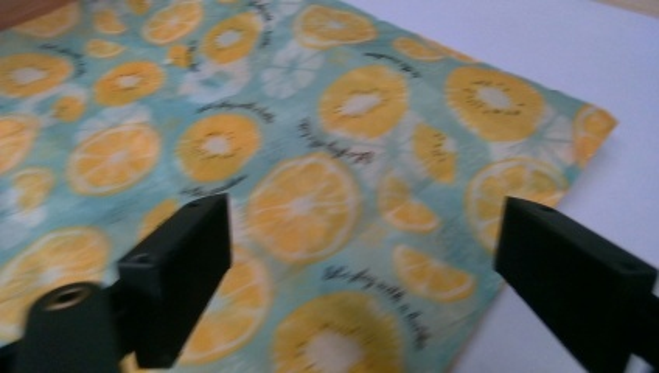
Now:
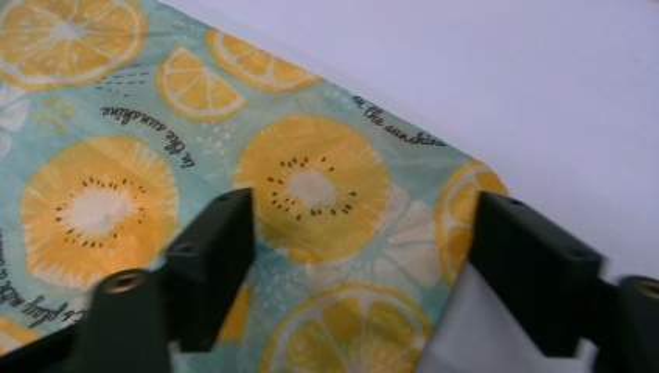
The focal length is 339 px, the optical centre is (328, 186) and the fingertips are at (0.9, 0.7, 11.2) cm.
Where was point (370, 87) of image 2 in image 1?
[518, 67]
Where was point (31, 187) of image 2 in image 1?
[327, 94]
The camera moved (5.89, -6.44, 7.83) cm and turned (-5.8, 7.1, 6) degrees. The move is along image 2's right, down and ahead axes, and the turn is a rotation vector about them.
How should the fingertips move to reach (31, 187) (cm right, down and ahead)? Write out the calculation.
In image 1: (327, 94)
Lens distortion: small
Corrected for the turn = (327, 94) rotated by (5.8, -7.1, -6) degrees = (272, 58)
Disparity in x = 272 − 31 = 241 px
Pixels from centre = 272 − 328 = -56 px
Depth = (focal length × move right − pixels from centre × move ahead) / disparity = (339 × 5.89 − (-56) × 7.83) / 241 = (1996.71 − (-438.48)) / 241 = 2435.19 / 241 = 10.1 cm
Right of the camera = (x − centre x) × depth / focal length = (31 − 328) × 10.1 / 339 = -8.8 cm
Down from the camera = (y − centre y) × depth / focal length = (187 − 186) × 10.1 / 339 = 0.0 cm
Offset = (right, down, depth) − fingertips = (-8.8, 0.0, 10.1) − (0.9, 0.7, 11.2) = (-9.7, -0.7, -1.1) cm
Between the fingers? no
